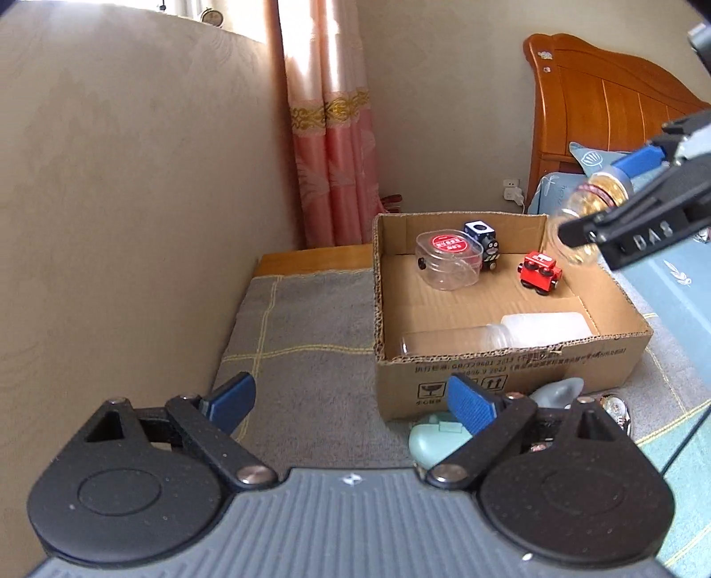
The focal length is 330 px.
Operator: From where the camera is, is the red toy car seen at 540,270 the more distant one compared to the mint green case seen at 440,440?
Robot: Yes
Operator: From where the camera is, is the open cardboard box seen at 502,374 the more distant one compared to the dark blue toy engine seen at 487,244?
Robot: No
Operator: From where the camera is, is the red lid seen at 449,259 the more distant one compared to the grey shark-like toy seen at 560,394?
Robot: Yes
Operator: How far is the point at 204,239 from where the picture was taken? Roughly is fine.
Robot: 32 cm
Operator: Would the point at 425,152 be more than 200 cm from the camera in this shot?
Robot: No
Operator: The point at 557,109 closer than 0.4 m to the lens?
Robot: No
